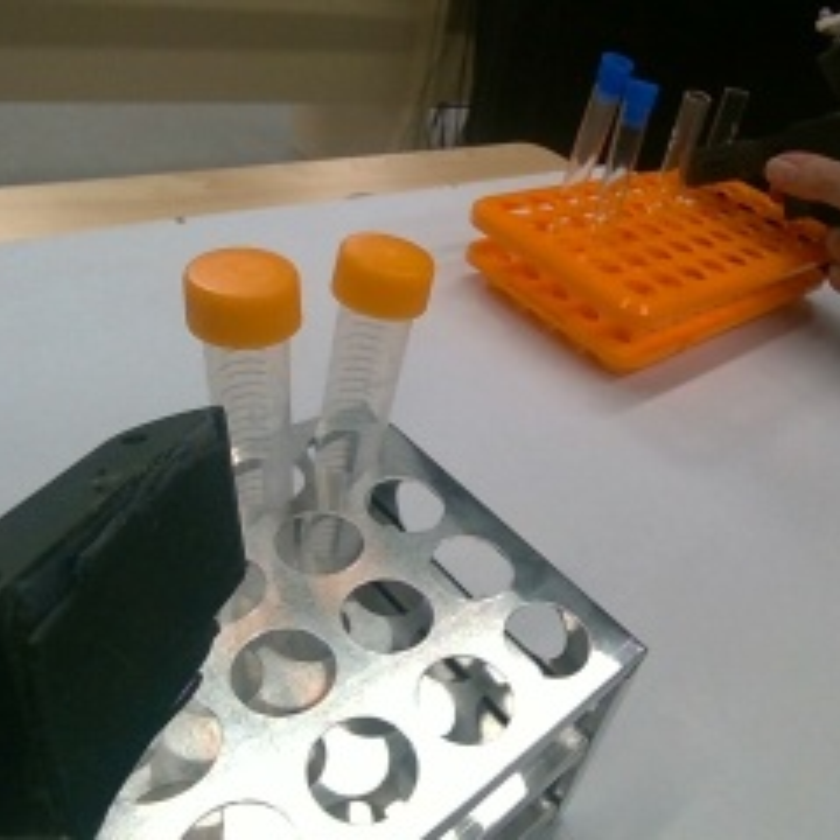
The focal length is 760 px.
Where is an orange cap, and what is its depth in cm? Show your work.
Pixel: (239, 281)
Endpoints: (187, 299), (299, 299)
Apparent size = 299 − 187 = 112 px
Physical size ≈ 1.9 cm
Depth = focal length × physical size / apparent size = 760 × 1.9 / 112 = 12.9 cm
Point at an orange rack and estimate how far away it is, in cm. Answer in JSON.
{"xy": [638, 281], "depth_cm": 37.5}
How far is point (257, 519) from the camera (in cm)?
16.5
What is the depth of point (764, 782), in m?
0.230
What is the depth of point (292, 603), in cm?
15.0
